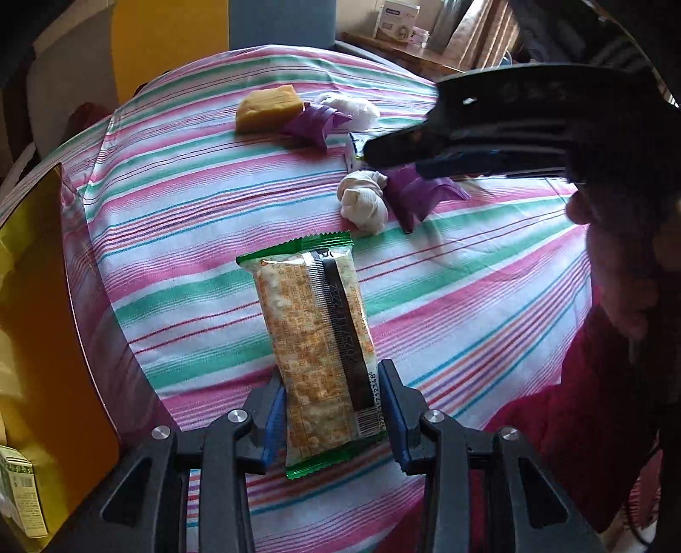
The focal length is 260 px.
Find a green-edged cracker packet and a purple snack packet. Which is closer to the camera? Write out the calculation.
Green-edged cracker packet: at (306, 279), depth ~ 10.8 cm
Purple snack packet: at (315, 121), depth ~ 20.8 cm
Compare the depths: 10.8 < 20.8
Closer to the camera: green-edged cracker packet
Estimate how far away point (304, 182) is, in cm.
19.9
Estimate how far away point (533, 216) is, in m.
0.250
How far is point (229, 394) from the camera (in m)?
0.120
